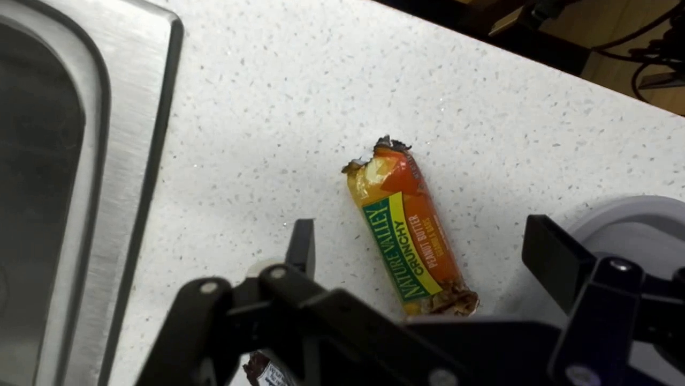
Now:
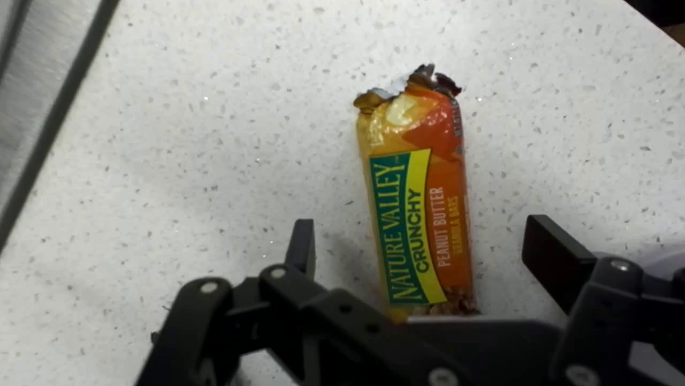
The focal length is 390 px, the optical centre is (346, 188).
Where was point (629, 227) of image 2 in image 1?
[562, 201]
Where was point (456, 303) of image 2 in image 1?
[449, 290]
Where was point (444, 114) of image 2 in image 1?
[404, 165]
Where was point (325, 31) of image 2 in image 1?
[309, 126]
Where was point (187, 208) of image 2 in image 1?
[243, 271]
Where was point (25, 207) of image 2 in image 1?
[130, 299]
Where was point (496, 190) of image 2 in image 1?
[459, 201]
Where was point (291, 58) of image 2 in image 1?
[290, 150]
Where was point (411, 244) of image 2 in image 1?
[406, 258]
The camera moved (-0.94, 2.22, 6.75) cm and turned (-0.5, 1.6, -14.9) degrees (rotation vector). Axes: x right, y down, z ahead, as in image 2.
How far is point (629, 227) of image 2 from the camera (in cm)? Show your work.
In image 1: (562, 201)
Lens distortion: small
Without the rotation = (562, 201) rotated by (0.5, -1.6, 14.9) degrees = (538, 250)
Shift in x = 538 - 629 = -91 px
Pixels from centre = 538 - 346 = 192 px
Depth = (focal length * move right - pixels from centre * move ahead) / shift = (390 * (-0.94) - 192 * 6.75) / (-91) = (-366.6 - 1296) / (-91) = -1662.6 / (-91) = 18.3 cm
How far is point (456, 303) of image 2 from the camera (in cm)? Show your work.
In image 1: (449, 290)
Lens distortion: small
Without the rotation = (449, 290) rotated by (0.5, -1.6, 14.9) degrees = (408, 307)
Shift in x = 408 - 456 = -48 px
Pixels from centre = 408 - 346 = 62 px
Depth = (focal length * move right - pixels from centre * move ahead) / shift = (390 * (-0.94) - 62 * 6.75) / (-48) = (-366.6 - 418.5) / (-48) = -785.1 / (-48) = 16.4 cm
